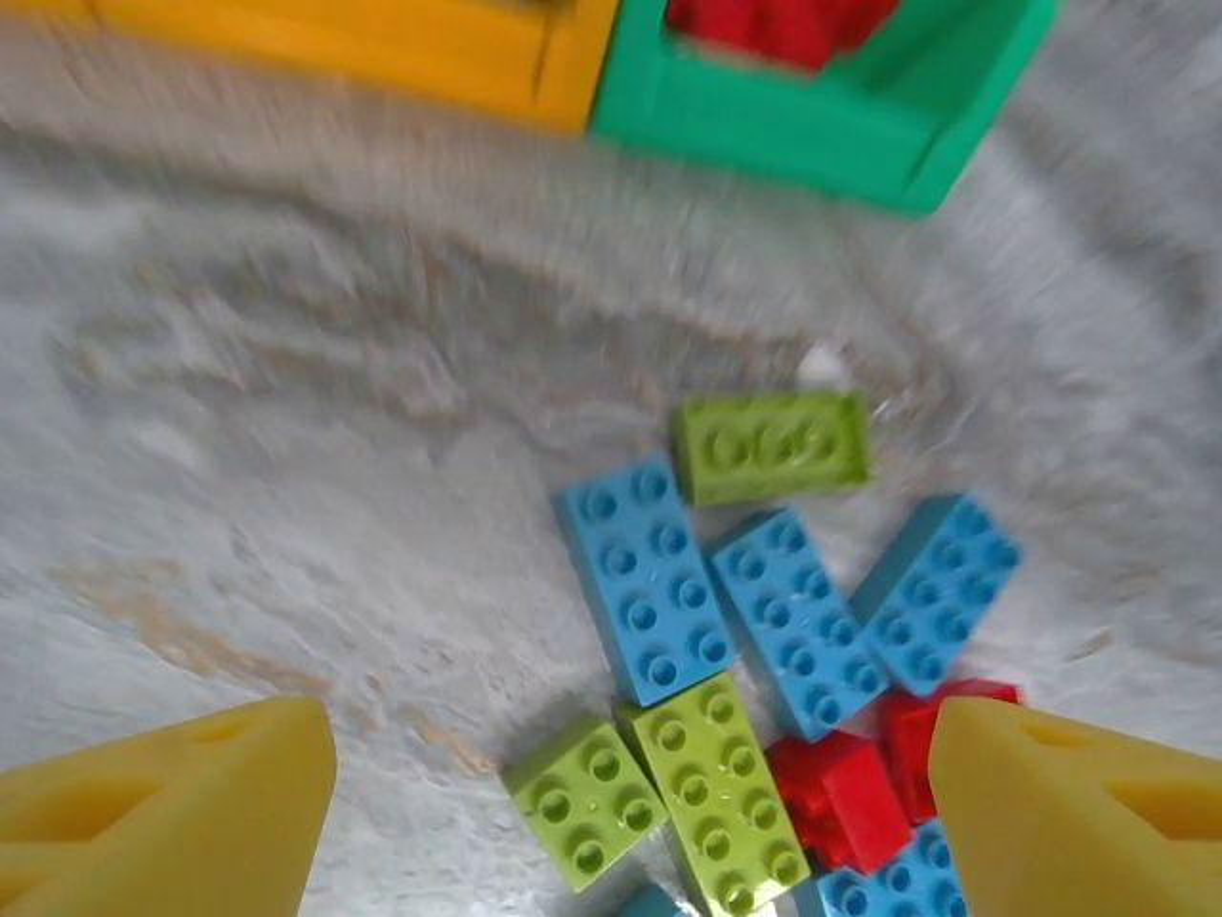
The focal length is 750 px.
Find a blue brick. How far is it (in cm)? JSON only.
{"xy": [634, 553], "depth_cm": 20.6}
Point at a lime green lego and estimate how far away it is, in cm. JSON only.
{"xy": [697, 746], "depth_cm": 20.8}
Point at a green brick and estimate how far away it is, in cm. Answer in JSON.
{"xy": [757, 447], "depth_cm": 23.6}
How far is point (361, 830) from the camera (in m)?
0.196
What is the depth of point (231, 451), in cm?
19.8
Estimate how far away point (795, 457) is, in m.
0.242
